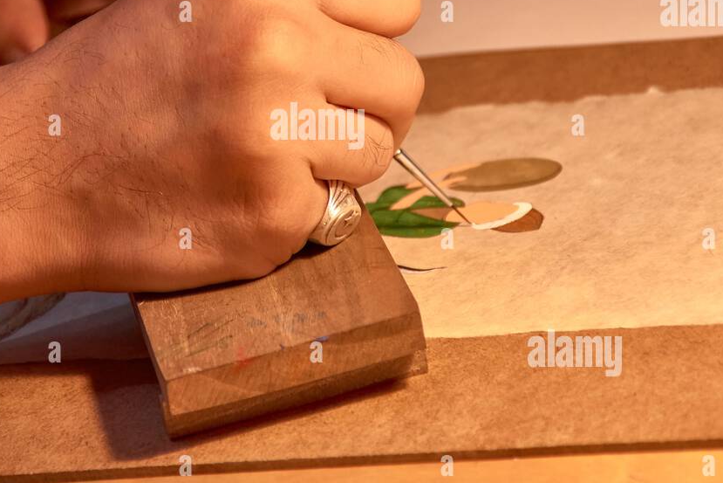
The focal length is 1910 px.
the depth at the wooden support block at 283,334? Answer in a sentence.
Seen from the camera, the wooden support block at 283,334 lies at a depth of 505 millimetres.
